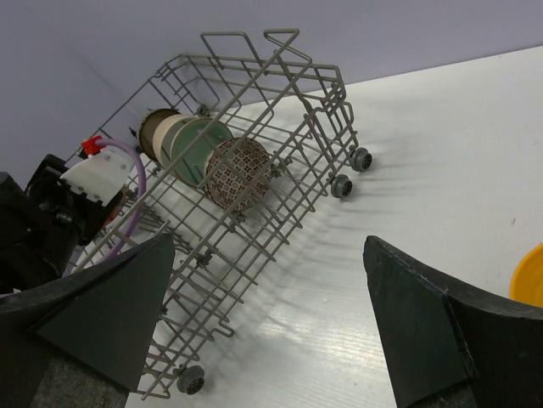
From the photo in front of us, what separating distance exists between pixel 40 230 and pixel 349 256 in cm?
35.3

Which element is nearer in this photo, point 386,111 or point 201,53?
point 386,111

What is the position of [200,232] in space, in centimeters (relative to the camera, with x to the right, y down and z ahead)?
(-13.4, 5.3, 57.8)

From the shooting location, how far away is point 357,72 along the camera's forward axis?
60.6 centimetres

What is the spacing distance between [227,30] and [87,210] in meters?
0.41

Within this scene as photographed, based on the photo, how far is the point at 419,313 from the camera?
89mm

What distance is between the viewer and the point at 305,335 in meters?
0.41

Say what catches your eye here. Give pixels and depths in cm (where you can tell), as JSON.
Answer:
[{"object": "pale green bowl", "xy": [199, 149]}, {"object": "round orange-yellow bowl", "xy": [530, 276], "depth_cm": 27.6}, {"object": "round brown bowl", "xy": [150, 131], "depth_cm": 64.4}, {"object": "brown lattice-patterned bowl", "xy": [242, 170]}]

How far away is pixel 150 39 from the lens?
2.260 ft

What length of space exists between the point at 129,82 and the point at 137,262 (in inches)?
33.32

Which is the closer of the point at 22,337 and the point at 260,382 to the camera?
the point at 22,337

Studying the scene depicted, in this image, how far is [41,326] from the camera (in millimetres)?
69

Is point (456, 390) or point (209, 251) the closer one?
point (456, 390)

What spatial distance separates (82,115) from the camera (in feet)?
2.65

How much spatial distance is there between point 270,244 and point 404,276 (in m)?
0.41

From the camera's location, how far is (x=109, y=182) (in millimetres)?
397

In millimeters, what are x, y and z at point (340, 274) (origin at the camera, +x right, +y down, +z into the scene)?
(81, 94, 433)

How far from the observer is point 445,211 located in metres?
0.41
